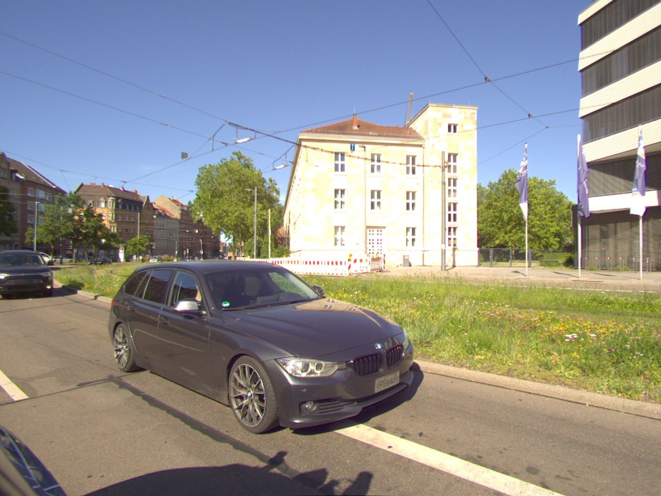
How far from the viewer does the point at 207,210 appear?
5905 cm

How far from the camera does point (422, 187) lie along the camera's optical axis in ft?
134

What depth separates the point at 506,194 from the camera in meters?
63.8

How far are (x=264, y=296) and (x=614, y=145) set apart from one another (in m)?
32.5

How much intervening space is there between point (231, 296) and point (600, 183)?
34019mm

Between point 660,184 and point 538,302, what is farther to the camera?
point 660,184

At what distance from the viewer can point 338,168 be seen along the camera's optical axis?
39.9m

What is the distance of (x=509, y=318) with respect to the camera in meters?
6.88

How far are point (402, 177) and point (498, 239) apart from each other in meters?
30.3

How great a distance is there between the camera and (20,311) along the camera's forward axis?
1161cm

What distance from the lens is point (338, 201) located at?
39876 mm

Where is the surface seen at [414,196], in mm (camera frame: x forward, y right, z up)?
(40913, 8458, 5060)

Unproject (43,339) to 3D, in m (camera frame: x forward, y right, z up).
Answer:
(7.61, -5.15, -1.59)

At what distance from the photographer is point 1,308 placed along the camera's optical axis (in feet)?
40.3

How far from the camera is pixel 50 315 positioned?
10.6 meters

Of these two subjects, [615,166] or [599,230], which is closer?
[615,166]

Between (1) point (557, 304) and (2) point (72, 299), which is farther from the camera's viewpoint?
(2) point (72, 299)

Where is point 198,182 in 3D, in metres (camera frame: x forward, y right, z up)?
(62.92, -19.85, 9.70)

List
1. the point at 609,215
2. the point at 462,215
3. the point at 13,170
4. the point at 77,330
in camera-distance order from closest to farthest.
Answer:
the point at 77,330
the point at 609,215
the point at 462,215
the point at 13,170

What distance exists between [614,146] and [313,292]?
106 feet

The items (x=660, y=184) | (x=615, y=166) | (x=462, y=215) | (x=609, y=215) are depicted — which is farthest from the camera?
(x=462, y=215)

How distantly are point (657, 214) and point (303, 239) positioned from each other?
1096 inches

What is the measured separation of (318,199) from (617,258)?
25.6m
